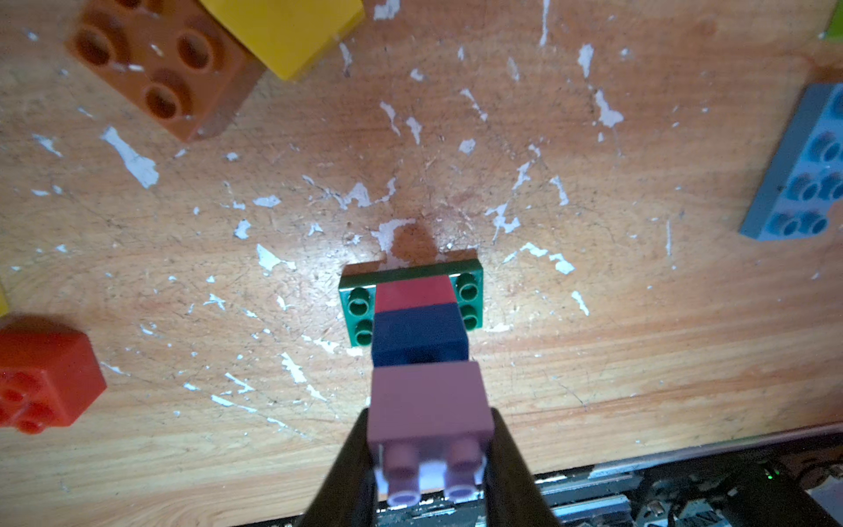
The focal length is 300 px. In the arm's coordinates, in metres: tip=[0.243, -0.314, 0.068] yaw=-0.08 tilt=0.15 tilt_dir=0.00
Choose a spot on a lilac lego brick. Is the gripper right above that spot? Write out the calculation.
Lilac lego brick: at (431, 423)
Going straight down, the gripper lands at: (426, 421)
Error right in the image ~ 0.000 m
Error up in the image ~ 0.018 m
Image right, in the arm's axes = (cos(yaw), sin(yaw)) = (cos(-0.08), sin(-0.08)) = (0.997, -0.080)
Image up, in the arm's axes = (-sin(yaw), cos(yaw)) = (0.080, 0.997)
Move = error right * image right + error up * image up = 0.000 * (0.997, -0.080) + 0.018 * (0.080, 0.997) = (0.001, 0.018) m
Target = tip + move = (0.243, -0.314) + (0.001, 0.018) = (0.244, -0.296) m
Distance to move = sqrt(0.001**2 + 0.018**2) = 0.018 m
Lined up (within 0.02 m)? 0.018 < 0.02, so yes
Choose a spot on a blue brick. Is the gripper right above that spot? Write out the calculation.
Blue brick: at (417, 335)
Going straight down, the gripper lands at: (426, 421)
Error right in the image ~ -0.001 m
Error up in the image ~ 0.020 m
Image right, in the arm's axes = (cos(yaw), sin(yaw)) = (cos(-0.08), sin(-0.08)) = (0.997, -0.080)
Image up, in the arm's axes = (-sin(yaw), cos(yaw)) = (0.080, 0.997)
Move = error right * image right + error up * image up = -0.001 * (0.997, -0.080) + 0.020 * (0.080, 0.997) = (0.001, 0.020) m
Target = tip + move = (0.243, -0.314) + (0.001, 0.020) = (0.244, -0.294) m
Distance to move = sqrt(0.001**2 + 0.020**2) = 0.02002 m
Lined up (within 0.02 m)? 0.02002 >= 0.02, so no
